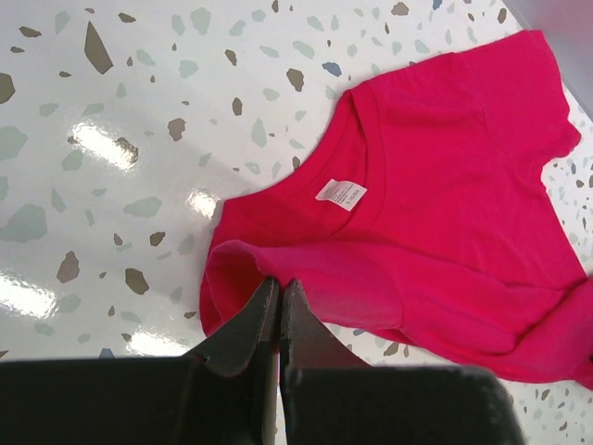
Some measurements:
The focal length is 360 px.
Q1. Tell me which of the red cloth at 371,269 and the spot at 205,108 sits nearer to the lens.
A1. The spot at 205,108.

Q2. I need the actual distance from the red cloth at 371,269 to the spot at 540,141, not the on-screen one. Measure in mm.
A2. 300 millimetres.

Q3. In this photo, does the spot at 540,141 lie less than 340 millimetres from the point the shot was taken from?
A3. No.

